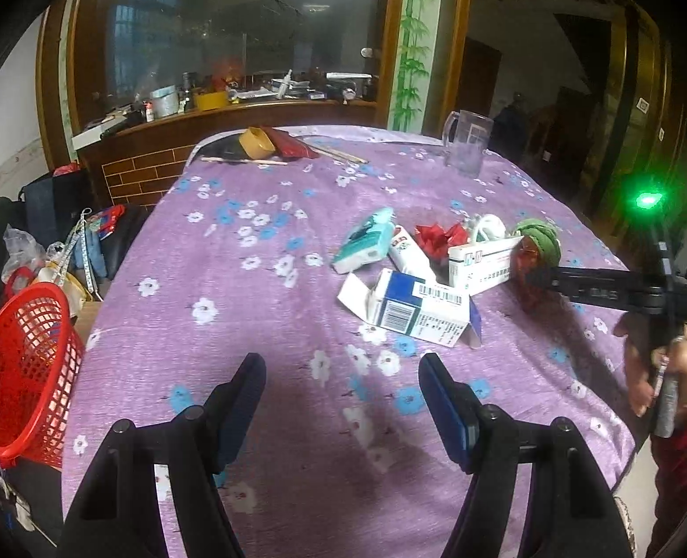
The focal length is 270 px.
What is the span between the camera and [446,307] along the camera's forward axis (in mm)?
196

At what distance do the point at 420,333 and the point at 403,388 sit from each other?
48 millimetres

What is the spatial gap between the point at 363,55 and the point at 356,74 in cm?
10.0

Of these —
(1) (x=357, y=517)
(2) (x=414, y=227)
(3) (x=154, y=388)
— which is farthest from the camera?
(2) (x=414, y=227)

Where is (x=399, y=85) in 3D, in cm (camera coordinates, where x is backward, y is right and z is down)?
(-86.6, 22.1, -76.8)

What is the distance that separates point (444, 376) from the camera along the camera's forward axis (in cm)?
9.5

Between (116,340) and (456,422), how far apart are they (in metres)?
0.259

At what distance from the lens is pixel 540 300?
0.261 meters

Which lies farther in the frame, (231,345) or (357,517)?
(231,345)

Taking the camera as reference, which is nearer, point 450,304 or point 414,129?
point 450,304

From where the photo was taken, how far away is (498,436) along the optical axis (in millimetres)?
59

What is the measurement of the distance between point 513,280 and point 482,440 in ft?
0.898

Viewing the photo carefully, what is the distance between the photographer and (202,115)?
665 mm

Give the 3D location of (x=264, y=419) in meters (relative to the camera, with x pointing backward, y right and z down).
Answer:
(-0.156, -0.052, 0.092)

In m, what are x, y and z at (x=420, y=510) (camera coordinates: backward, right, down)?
(-0.113, 0.046, 0.137)

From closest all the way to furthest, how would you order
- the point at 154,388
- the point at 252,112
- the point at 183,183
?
the point at 154,388 → the point at 183,183 → the point at 252,112

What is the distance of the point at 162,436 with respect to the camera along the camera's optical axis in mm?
60

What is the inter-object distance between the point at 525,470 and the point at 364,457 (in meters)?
0.123

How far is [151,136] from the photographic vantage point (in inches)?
26.40

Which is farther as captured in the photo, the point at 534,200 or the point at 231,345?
the point at 534,200

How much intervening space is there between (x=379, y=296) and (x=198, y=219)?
0.864ft

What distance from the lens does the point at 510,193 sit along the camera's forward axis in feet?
1.708

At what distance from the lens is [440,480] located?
5.05 inches
